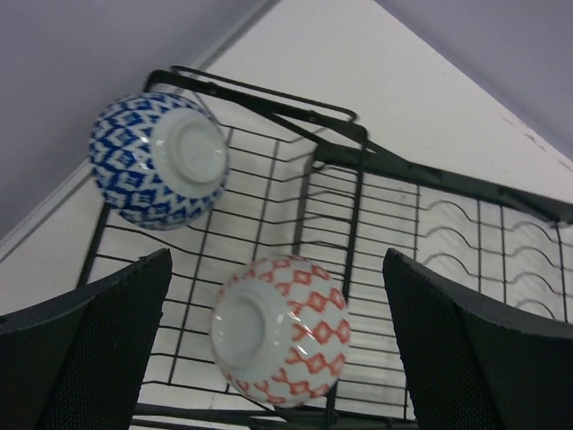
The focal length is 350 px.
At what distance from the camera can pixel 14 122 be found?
0.32 m

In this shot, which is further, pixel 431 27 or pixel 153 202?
pixel 431 27

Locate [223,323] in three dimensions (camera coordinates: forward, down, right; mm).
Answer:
(241, 73, -48)

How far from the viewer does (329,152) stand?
1.316 ft

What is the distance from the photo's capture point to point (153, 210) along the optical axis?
0.26m

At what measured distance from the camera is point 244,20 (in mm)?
518

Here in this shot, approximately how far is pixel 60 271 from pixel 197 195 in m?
0.21

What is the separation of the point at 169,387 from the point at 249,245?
0.560 ft

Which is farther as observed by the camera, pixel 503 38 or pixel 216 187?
pixel 503 38

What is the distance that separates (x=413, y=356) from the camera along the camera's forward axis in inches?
4.37

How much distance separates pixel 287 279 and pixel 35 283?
288mm

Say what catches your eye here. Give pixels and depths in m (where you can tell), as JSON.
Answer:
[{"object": "small basket", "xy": [260, 91]}, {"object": "red-and-white bowl", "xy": [279, 331], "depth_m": 0.228}, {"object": "blue-and-white bowl", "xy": [159, 161], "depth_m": 0.244}]

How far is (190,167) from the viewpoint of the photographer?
0.25 metres

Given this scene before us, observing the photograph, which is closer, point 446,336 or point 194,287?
point 446,336

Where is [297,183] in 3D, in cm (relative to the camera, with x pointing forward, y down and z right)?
(43.8, -4.3, 0.7)

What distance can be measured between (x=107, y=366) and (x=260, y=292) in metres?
0.14

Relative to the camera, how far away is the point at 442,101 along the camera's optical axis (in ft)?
1.71

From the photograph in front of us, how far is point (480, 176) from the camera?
50.1cm
